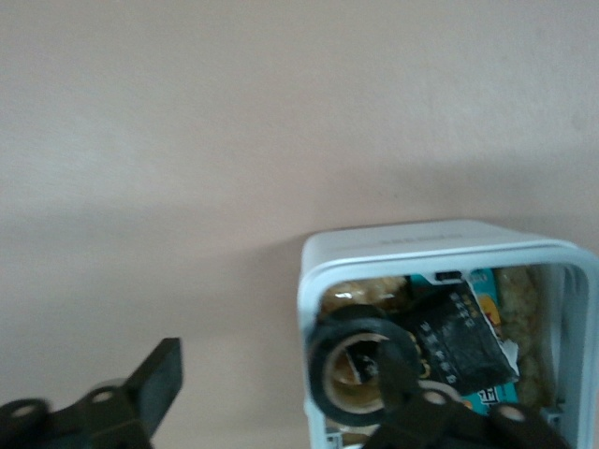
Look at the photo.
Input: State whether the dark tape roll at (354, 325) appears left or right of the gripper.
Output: right
